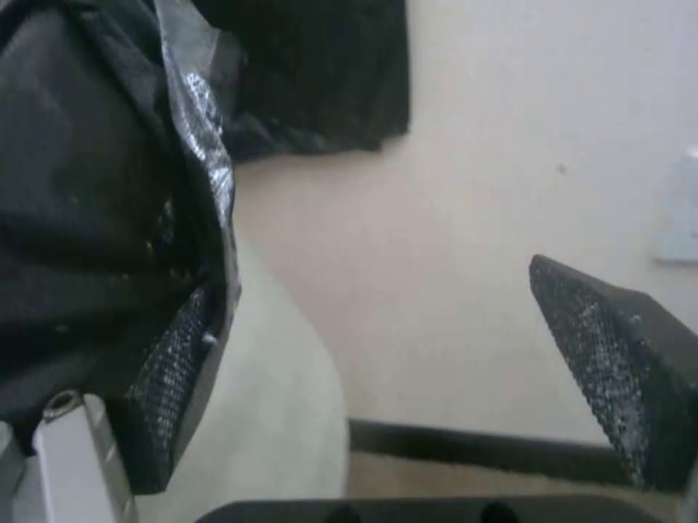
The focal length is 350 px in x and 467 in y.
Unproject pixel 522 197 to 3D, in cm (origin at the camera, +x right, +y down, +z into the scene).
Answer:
(19.6, -5.4, 40.1)

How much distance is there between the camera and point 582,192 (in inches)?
15.26

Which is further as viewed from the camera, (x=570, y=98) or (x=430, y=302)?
(x=430, y=302)

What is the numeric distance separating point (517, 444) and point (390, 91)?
0.506 meters

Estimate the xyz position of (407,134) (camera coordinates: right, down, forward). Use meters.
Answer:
(0.062, -0.104, 0.387)

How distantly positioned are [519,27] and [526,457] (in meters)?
0.528

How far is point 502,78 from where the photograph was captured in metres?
0.347

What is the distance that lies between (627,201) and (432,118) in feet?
0.745

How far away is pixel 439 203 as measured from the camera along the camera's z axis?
0.420m

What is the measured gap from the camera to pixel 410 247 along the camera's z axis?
1.491ft

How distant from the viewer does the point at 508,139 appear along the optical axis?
0.373 meters

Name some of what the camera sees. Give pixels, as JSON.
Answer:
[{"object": "bin", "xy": [291, 407]}]

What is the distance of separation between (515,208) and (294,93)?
0.267m

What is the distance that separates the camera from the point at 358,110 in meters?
0.369

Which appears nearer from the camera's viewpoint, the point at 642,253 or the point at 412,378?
the point at 642,253

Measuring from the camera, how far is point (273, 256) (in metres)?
0.493

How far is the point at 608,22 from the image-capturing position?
0.314 metres
